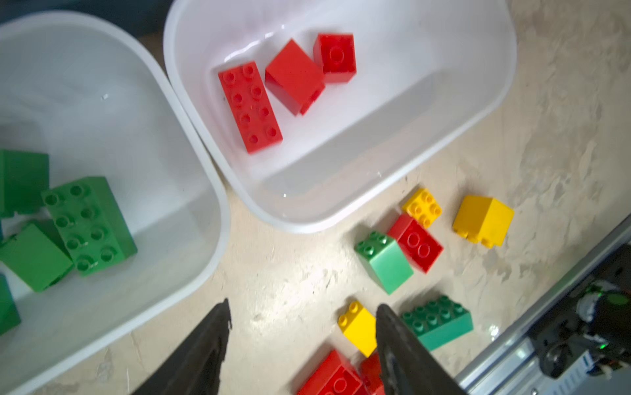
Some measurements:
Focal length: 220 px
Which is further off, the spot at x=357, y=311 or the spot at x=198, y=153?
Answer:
The spot at x=357, y=311 lies farther out.
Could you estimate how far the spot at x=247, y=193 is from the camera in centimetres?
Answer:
13.8 centimetres.
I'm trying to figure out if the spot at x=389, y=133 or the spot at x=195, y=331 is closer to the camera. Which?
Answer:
The spot at x=195, y=331 is nearer.
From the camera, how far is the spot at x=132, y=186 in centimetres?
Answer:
18.2 centimetres from the camera.
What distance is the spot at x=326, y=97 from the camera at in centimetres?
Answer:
20.9 centimetres, roughly.
